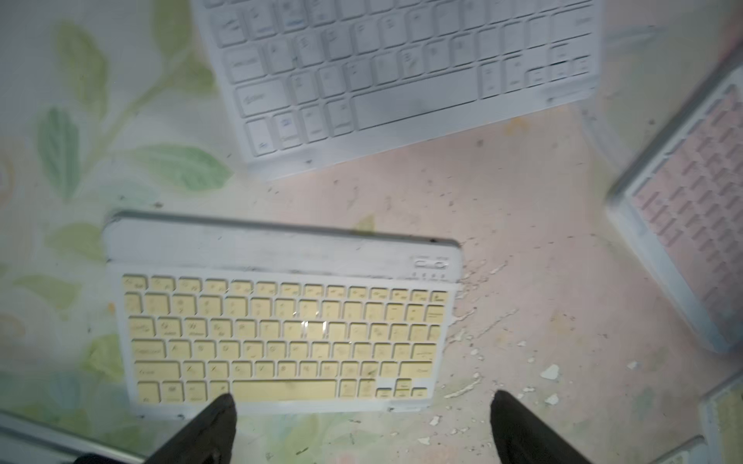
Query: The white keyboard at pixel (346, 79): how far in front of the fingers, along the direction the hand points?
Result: Around 124 mm.
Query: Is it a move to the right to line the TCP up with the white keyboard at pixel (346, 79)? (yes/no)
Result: No.
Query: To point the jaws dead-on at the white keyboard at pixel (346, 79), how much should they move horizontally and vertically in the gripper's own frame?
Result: Left: 10 mm; up: 102 mm.
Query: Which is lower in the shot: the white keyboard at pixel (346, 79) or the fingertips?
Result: The fingertips.
